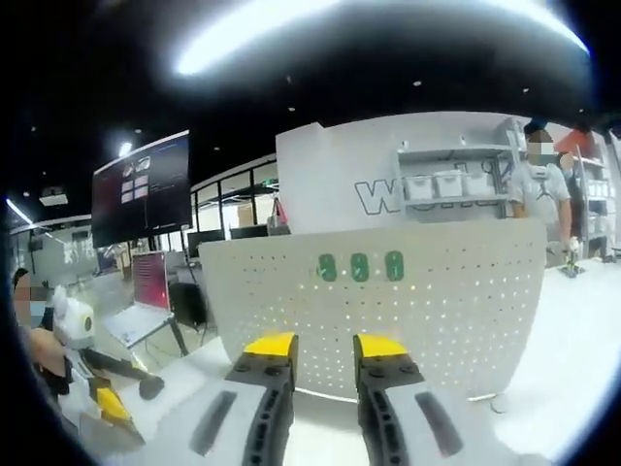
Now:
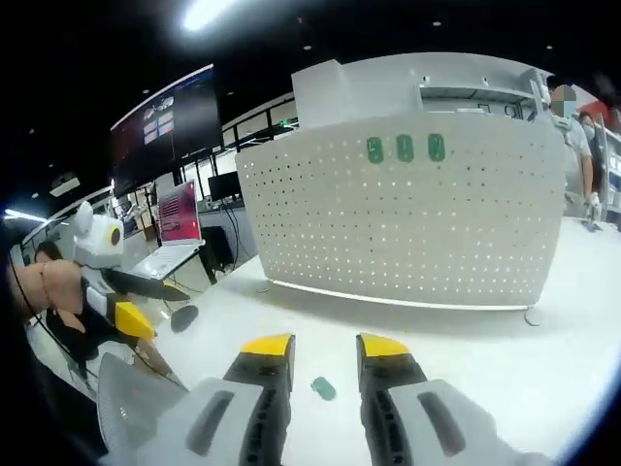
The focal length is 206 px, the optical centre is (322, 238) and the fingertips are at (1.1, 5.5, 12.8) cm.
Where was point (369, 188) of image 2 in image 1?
[325, 298]
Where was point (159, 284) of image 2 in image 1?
[129, 366]
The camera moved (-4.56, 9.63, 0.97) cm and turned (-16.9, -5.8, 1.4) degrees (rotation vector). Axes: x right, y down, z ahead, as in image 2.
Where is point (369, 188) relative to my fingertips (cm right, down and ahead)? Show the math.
Same point in image 1: (325, 298)
Lens distortion: too large to triangulate
Estimated depth ≈ 34.6 cm
Right of the camera ≈ 8.1 cm
Down from the camera ≈ -8.7 cm
From the fingertips = (right, down, depth) - fingertips = (8.1, -8.7, 34.6) - (1.1, 5.5, 12.8) = (7.0, -14.2, 21.8) cm
Between the fingers? no
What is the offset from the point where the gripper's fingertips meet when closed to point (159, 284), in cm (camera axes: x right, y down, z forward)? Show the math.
Same point in image 1: (129, 366)
Lens distortion: too large to triangulate
Estimated depth ≈ 22.5 cm
Right of the camera ≈ -23.9 cm
Down from the camera ≈ 6.8 cm
From the fingertips = (right, down, depth) - fingertips = (-23.9, 6.8, 22.5) - (1.1, 5.5, 12.8) = (-25.0, 1.3, 9.7) cm
Between the fingers? no
